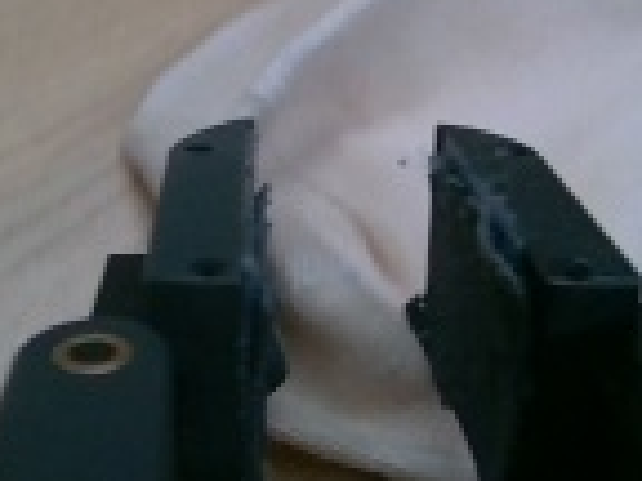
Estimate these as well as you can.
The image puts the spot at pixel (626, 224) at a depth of 0.142 m.
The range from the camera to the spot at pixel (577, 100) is 0.154 m.
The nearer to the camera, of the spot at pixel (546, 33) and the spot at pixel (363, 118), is the spot at pixel (363, 118).
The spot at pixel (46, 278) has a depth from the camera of 0.115 m.
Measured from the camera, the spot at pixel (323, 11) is 0.150 m away.
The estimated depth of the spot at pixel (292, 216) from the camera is 0.117 m.
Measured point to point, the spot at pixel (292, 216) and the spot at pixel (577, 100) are 0.060 m apart.
